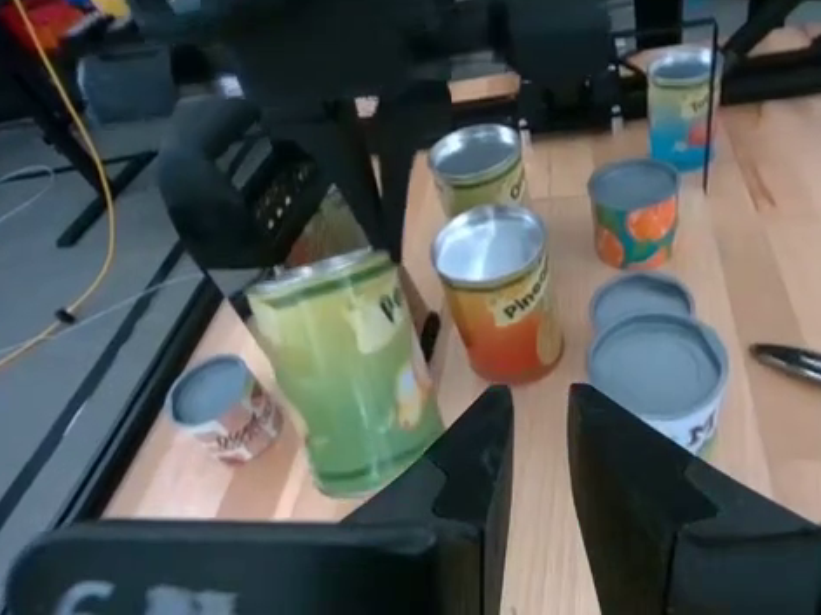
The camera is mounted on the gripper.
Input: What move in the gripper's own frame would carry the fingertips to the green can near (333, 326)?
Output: 7.2 cm to the left, 3.1 cm down, 11.9 cm forward
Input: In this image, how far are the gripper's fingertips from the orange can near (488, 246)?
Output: 22.2 cm
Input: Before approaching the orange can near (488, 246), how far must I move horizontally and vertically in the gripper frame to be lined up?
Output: 0.8 cm to the left, 2.3 cm down
